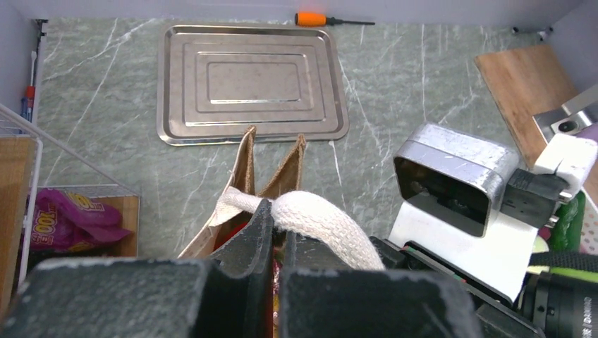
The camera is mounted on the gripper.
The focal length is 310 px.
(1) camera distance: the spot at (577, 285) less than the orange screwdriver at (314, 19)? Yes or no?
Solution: Yes.
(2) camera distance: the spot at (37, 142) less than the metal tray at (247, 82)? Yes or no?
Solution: Yes.
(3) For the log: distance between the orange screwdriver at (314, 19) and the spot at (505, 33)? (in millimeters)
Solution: 499 millimeters.
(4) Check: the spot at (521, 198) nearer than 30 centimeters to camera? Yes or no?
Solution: Yes.
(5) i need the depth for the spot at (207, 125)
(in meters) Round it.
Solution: 0.55 meters.
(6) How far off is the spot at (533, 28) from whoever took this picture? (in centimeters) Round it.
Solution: 78 centimeters.
